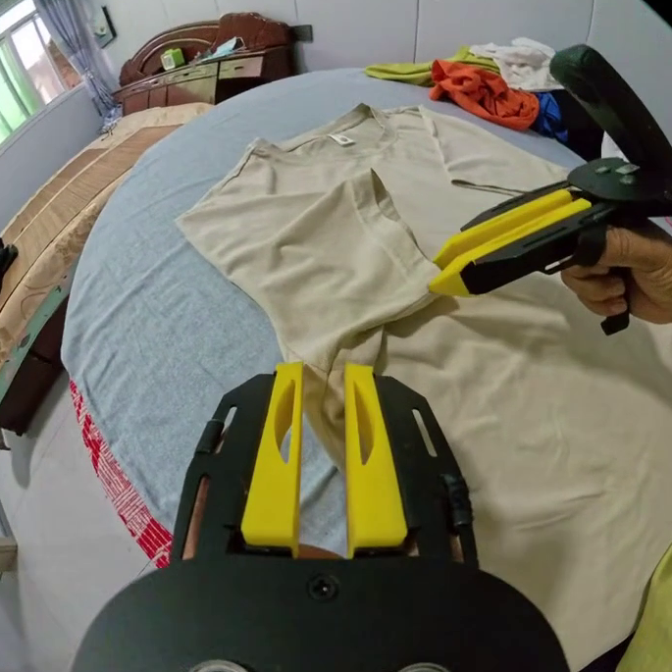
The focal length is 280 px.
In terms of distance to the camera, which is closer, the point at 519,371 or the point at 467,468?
the point at 467,468

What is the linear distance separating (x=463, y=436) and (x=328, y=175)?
1.162ft

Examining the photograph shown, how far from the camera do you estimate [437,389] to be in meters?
0.21

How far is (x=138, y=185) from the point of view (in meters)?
0.40

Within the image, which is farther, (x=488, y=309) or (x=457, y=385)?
(x=488, y=309)

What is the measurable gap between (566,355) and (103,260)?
590mm

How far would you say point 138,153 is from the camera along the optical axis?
119.3 cm

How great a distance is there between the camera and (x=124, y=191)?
405 millimetres

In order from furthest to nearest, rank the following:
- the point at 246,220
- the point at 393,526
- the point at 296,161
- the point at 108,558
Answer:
the point at 296,161, the point at 246,220, the point at 108,558, the point at 393,526

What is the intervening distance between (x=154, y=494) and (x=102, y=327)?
0.21m

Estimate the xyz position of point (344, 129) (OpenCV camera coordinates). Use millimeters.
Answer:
(19, -367, 422)

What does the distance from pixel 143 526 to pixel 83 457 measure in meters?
0.11

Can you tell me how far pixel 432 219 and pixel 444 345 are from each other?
16.5 cm

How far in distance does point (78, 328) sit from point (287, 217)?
29.9 centimetres

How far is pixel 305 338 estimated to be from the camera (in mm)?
237

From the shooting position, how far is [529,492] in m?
0.16

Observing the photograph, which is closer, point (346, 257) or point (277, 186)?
point (346, 257)

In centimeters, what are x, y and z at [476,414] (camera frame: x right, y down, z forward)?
(11.2, 5.9, 19.8)

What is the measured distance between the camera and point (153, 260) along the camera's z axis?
29.8 cm

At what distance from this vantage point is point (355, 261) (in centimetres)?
27.7

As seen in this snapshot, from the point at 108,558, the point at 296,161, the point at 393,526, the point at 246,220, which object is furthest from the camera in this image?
the point at 296,161

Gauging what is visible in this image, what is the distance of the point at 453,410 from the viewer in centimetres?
20.0

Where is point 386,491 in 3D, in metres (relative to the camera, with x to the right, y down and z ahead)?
(0.014, 0.042, 0.067)
